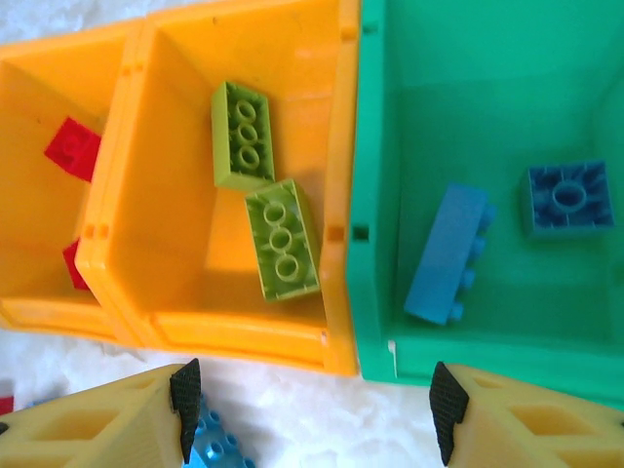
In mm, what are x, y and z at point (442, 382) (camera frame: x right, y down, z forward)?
(29, 33, 86)

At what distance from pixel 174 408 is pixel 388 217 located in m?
0.12

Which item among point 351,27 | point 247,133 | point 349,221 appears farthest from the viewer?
point 247,133

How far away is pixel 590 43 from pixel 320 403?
0.747 feet

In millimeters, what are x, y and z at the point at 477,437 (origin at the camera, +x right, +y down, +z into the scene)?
(30, 36, 69)

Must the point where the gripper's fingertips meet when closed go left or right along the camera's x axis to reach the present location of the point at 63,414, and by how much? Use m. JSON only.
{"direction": "left", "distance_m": 0.045}

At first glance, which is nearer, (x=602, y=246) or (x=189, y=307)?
(x=602, y=246)

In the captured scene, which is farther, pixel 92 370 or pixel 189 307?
pixel 92 370

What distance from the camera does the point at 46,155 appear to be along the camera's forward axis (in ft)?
0.85

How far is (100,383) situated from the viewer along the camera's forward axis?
25.6 cm

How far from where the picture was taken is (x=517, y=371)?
0.496 ft

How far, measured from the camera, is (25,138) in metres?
0.26

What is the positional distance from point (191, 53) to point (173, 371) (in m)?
0.20

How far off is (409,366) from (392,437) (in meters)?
0.06

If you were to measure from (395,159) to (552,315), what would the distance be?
107 mm

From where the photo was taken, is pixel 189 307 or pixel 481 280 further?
pixel 189 307

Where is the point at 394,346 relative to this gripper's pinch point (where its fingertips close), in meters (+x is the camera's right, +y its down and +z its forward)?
(0.034, 0.010, 0.066)

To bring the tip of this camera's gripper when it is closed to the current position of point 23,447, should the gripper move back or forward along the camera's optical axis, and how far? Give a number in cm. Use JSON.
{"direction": "back", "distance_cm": 3.6}

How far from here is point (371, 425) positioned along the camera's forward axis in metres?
0.20

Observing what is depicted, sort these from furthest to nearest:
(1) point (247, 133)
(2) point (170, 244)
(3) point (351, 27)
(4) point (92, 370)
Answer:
(4) point (92, 370), (1) point (247, 133), (2) point (170, 244), (3) point (351, 27)

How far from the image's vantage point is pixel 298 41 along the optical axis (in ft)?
0.68

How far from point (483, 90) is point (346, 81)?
4.06 inches

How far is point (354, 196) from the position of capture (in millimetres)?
145

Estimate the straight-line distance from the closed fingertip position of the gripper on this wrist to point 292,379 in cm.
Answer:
13.2

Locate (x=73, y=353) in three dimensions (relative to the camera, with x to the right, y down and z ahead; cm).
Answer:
(-16.9, 8.2, 26.9)

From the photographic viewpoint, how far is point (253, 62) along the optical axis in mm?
226

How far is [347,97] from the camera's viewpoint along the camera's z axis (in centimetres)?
15.9
